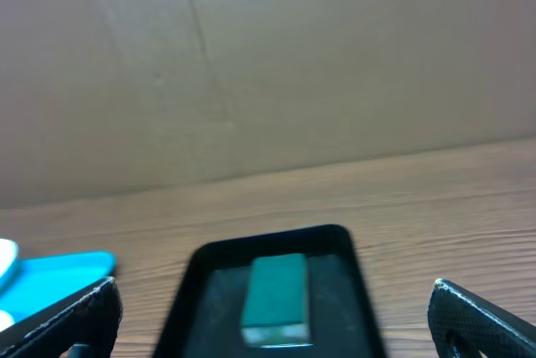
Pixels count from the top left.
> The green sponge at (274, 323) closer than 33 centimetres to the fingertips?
Yep
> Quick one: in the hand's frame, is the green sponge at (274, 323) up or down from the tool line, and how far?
15.9 centimetres down
